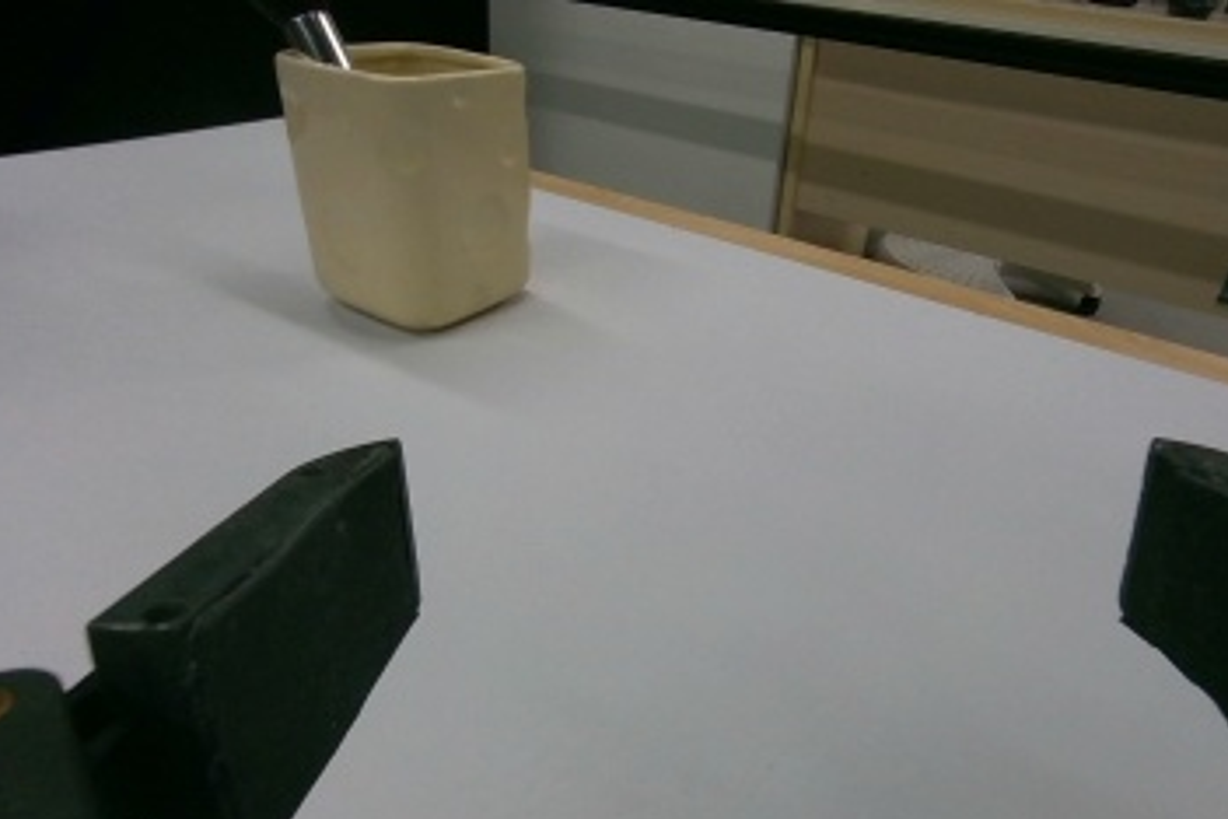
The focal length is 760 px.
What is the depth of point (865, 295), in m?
0.43
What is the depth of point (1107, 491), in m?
0.28
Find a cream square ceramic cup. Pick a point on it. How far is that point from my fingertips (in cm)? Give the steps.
Where the fingertips would meet: pixel (761, 464), depth ~ 11.2 cm
Cream square ceramic cup: pixel (407, 127), depth ~ 29.2 cm
Ahead = object depth - fingertip depth = 29.2 - 11.2 = 18.0 cm
Right of the fingertips ~ -12.2 cm
Down from the fingertips ~ -11.9 cm
Distance = sqrt(ahead**2 + right**2 + down**2) = sqrt(18.0**2 + (-12.2)**2 + (-11.9)**2) = 24.8 cm
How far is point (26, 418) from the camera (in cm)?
26.5
